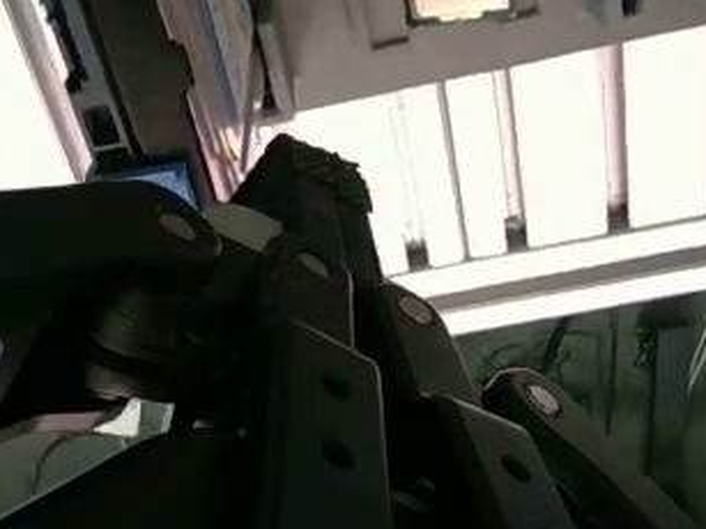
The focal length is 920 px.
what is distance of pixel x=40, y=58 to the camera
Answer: 12.6 inches from the camera.
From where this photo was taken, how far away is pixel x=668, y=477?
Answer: Estimated at 64.4 inches.
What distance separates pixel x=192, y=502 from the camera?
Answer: The camera is 3.1 inches from pixel x=192, y=502.
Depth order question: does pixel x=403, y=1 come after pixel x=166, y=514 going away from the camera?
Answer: Yes
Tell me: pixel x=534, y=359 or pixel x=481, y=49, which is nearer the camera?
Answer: pixel x=481, y=49
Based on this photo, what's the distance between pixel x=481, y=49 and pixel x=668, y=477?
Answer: About 57.9 inches, straight-line.
